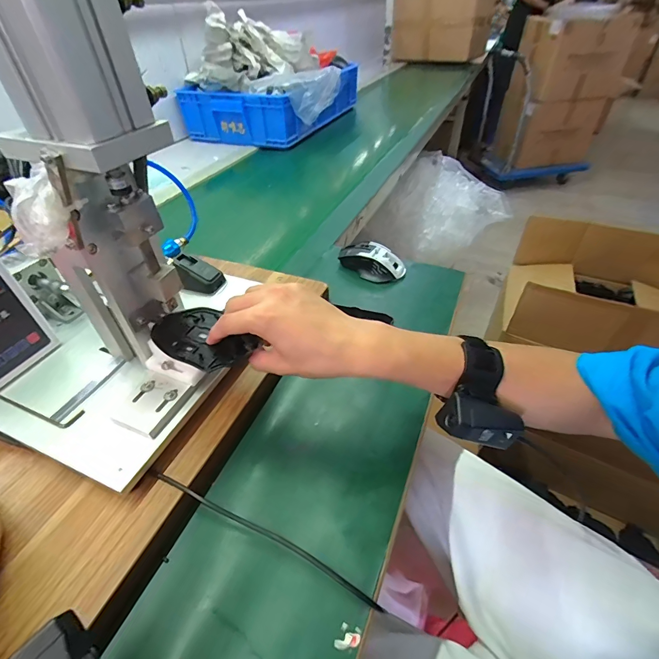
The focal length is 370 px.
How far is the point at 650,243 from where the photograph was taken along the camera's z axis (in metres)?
1.141

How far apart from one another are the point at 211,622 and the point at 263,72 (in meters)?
1.265

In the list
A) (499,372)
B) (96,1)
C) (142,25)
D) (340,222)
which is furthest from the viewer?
(340,222)

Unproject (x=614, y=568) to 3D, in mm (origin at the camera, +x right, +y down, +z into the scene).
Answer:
(306, 256, 397)

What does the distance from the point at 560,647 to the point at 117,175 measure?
23.80 inches

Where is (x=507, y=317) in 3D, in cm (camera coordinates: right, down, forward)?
(63.0, -4.4, 130.9)

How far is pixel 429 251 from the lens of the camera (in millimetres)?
1289

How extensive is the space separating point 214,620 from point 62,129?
1.196ft

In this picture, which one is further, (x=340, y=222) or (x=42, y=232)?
(x=340, y=222)

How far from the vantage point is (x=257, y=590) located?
0.981 feet

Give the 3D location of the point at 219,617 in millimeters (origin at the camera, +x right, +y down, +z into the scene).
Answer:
(-85, 223, 287)

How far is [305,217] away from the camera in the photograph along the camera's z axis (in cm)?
134.9

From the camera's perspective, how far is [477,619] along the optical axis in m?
0.427

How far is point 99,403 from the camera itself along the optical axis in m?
0.373

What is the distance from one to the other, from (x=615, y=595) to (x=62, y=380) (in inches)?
24.70

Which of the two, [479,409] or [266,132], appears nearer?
[479,409]

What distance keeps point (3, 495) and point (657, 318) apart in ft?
3.803

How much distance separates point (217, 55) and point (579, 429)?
127.1 cm

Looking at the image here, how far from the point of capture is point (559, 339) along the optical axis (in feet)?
3.172

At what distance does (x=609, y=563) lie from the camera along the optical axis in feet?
1.320

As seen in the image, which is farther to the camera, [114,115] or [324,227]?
[324,227]

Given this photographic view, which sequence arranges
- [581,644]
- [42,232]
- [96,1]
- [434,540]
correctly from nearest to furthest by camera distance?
1. [96,1]
2. [42,232]
3. [581,644]
4. [434,540]

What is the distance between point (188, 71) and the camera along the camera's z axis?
3.741 feet
